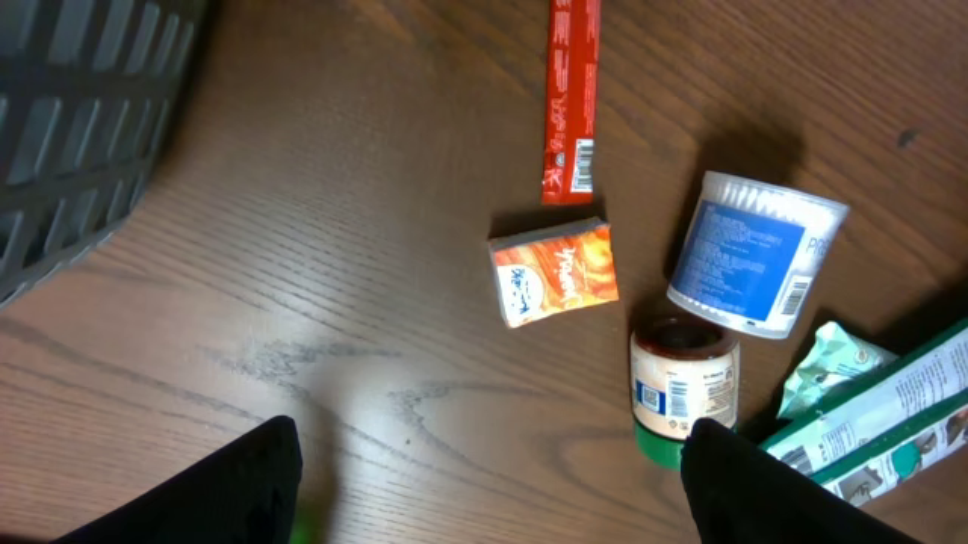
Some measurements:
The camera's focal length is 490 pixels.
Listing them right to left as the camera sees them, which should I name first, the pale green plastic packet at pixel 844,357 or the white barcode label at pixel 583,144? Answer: the pale green plastic packet
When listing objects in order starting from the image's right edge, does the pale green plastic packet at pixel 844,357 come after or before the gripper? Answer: before
